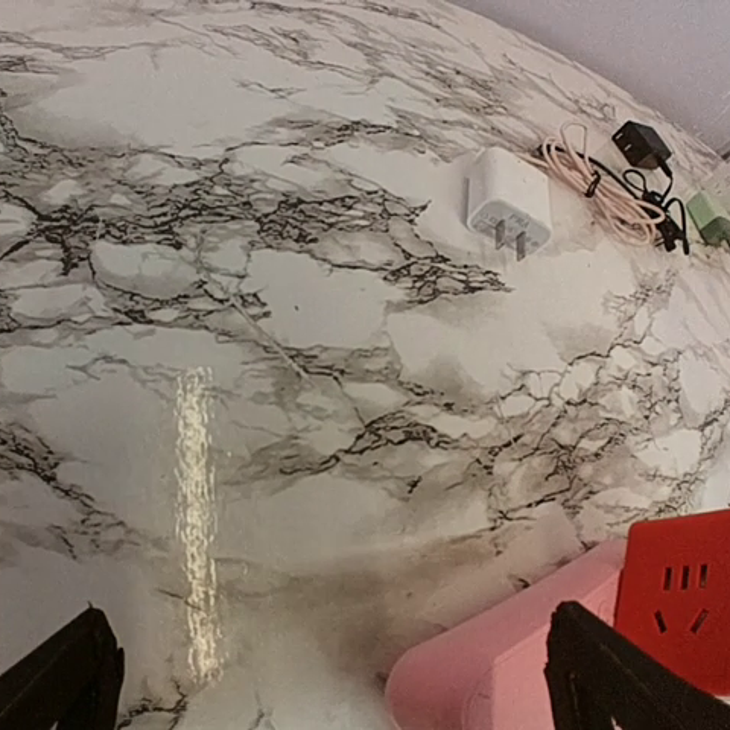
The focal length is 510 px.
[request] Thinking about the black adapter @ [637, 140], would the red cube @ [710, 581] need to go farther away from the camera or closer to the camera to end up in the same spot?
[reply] farther
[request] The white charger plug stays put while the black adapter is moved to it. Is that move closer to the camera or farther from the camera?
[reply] closer
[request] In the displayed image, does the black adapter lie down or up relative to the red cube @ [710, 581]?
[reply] up
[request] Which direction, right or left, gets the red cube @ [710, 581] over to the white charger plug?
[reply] left
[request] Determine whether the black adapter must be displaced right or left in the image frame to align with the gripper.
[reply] left
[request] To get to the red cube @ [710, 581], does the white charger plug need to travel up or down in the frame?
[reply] down
